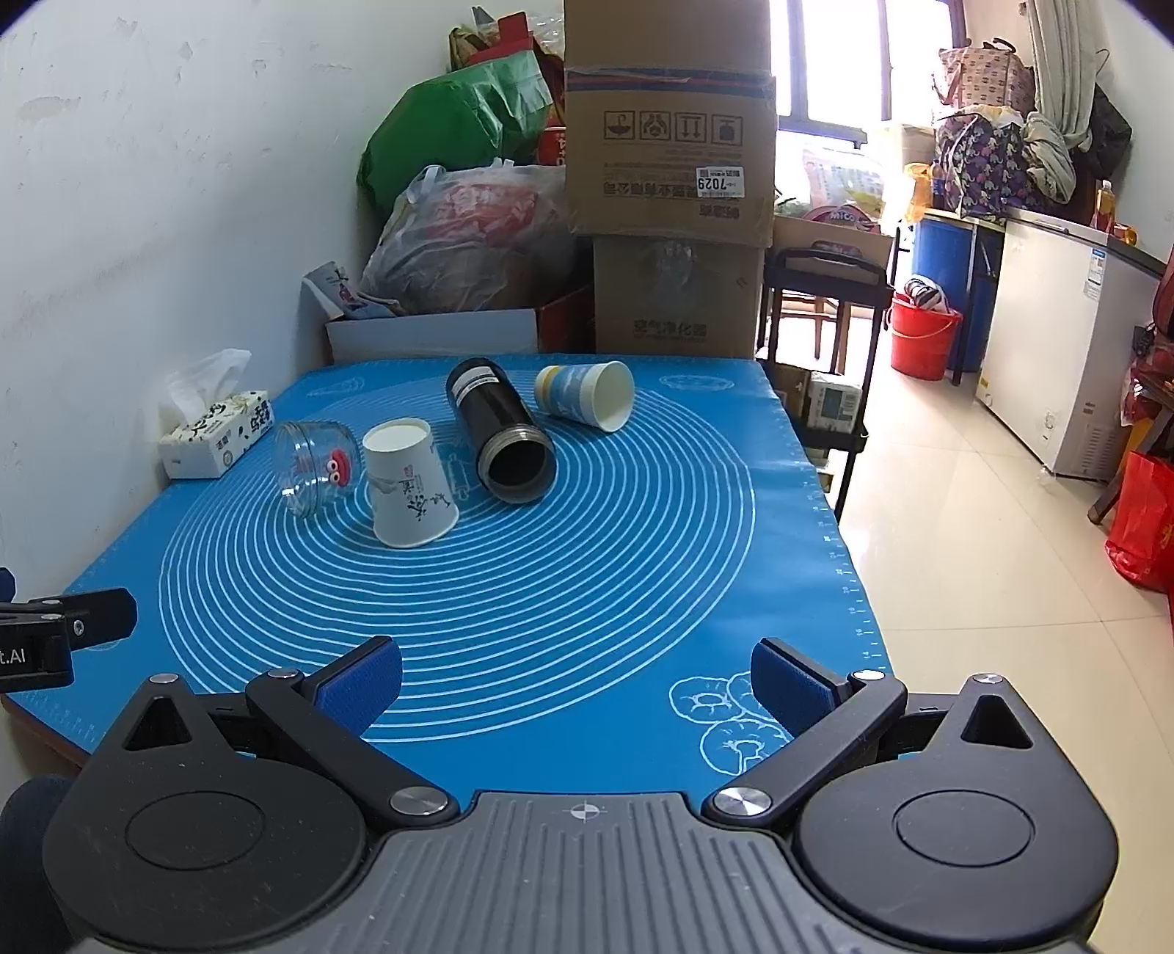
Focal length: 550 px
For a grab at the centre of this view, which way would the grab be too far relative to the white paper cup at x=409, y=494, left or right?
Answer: right
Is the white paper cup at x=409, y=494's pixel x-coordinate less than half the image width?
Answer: yes
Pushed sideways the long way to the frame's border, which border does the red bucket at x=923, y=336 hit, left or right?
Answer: left
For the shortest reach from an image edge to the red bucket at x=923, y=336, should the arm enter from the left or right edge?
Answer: right
